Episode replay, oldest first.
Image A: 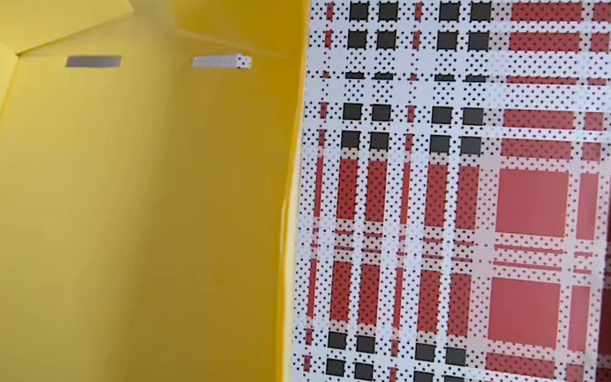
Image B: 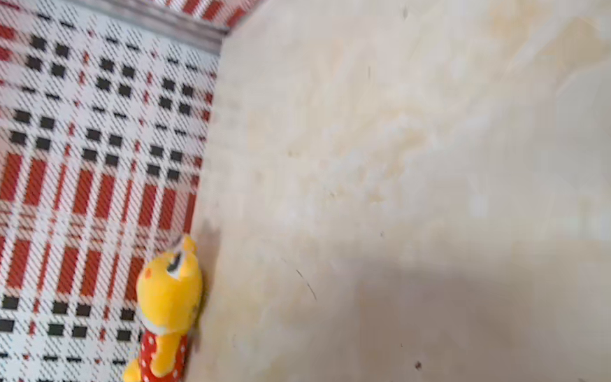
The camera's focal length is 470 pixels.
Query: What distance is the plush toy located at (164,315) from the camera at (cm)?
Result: ~57.8 centimeters
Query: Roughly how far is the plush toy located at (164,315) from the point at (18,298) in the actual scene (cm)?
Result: ~27.1 centimeters
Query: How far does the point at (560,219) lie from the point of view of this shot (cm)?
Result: ~22.2 centimeters
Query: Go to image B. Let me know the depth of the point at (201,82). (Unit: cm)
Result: ~83.4 centimeters
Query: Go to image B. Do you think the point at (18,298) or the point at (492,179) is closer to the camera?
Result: the point at (492,179)
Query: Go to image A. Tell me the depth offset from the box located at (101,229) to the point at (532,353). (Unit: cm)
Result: ~40.1 centimeters
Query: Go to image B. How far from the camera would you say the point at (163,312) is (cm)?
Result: ~57.7 centimeters
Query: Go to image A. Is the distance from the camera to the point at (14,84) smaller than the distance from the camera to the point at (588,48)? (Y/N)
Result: Y
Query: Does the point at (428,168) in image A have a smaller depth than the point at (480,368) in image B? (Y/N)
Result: N
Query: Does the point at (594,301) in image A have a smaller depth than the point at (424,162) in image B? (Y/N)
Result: N
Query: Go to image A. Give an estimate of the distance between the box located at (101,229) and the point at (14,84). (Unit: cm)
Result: ~6.2 centimeters
